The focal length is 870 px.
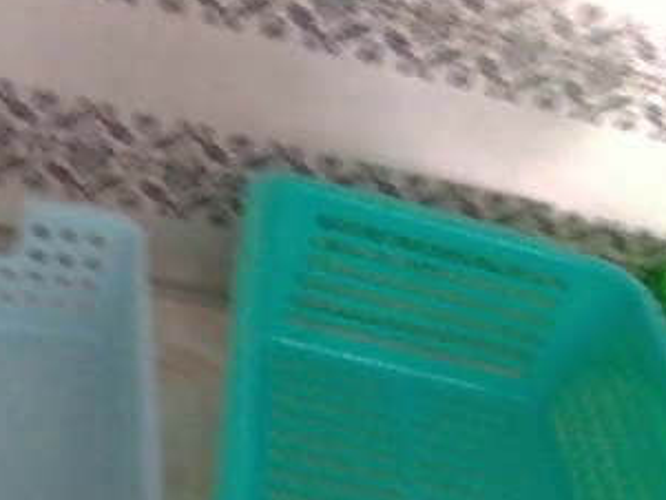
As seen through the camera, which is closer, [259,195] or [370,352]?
[259,195]

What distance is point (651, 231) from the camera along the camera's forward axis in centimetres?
63.8

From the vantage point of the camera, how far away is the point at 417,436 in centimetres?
52.6

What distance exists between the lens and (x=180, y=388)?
19.76 inches

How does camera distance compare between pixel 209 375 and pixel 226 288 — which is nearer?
pixel 209 375

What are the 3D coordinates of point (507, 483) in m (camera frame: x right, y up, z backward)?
(0.105, -0.141, -0.517)

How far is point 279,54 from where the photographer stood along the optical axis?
0.527 metres

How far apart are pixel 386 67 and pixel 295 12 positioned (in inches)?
2.56

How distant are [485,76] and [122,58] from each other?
8.59 inches

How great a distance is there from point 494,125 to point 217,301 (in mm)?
214

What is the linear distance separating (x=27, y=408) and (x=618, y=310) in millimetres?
358

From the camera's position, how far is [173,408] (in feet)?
1.599

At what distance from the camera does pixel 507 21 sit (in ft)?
1.752

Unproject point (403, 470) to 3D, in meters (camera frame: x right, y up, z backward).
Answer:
(0.041, -0.129, -0.501)

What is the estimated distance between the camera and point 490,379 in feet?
1.903

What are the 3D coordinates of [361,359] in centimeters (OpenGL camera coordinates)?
(1.8, -7.2, -56.6)

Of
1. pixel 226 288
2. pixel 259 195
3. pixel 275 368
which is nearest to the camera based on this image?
pixel 259 195

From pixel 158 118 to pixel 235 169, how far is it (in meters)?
0.059

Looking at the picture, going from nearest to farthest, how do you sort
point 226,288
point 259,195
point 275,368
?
point 259,195 < point 275,368 < point 226,288

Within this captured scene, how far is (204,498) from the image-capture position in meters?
0.443

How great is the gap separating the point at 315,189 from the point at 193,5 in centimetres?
12.3

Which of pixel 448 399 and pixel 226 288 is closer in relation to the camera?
pixel 448 399

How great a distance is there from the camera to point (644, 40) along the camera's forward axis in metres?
0.552
